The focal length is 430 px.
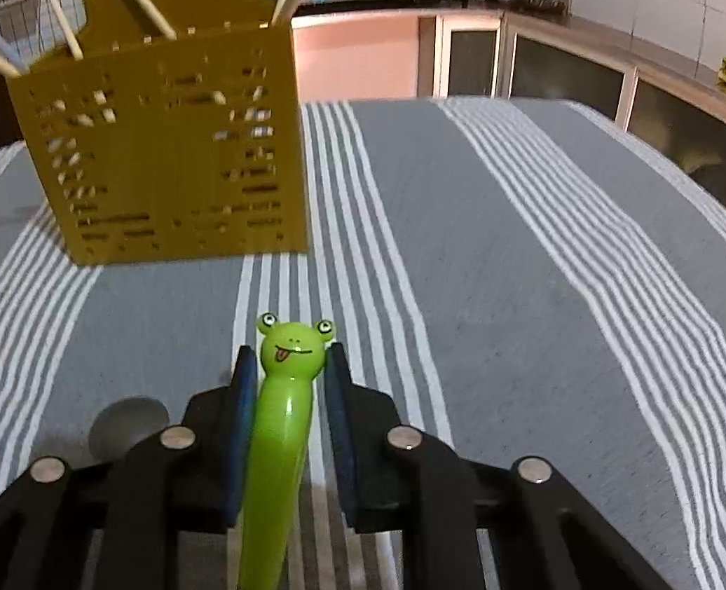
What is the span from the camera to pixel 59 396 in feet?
0.524

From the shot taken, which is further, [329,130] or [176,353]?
[329,130]

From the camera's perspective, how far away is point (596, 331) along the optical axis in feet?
0.646

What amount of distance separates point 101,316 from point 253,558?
0.161m

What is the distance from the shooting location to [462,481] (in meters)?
0.071

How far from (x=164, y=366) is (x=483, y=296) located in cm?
15.9

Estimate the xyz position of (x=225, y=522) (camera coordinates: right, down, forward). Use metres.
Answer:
(-0.022, 0.040, 0.065)

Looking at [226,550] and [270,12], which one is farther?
[270,12]

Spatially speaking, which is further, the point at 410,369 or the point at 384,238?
the point at 384,238

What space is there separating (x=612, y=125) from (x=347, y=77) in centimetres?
98.2

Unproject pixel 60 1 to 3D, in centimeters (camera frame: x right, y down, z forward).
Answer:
(-97.0, -96.6, 91.3)

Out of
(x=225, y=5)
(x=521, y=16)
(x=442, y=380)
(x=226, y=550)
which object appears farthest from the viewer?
(x=521, y=16)

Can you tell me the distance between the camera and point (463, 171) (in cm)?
30.9

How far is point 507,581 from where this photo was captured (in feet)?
0.202

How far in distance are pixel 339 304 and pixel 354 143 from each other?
0.584 feet

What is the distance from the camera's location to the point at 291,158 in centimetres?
20.6

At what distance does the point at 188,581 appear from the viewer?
116mm

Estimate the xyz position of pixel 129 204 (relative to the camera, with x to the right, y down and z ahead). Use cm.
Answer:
(-12.5, -4.8, 20.5)

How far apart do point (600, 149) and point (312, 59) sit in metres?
0.979

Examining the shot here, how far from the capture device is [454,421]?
0.168m

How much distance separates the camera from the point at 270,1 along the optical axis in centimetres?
20.7

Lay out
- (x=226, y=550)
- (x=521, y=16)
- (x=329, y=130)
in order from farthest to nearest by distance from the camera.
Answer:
(x=521, y=16)
(x=329, y=130)
(x=226, y=550)

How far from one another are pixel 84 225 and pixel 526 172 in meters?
0.313
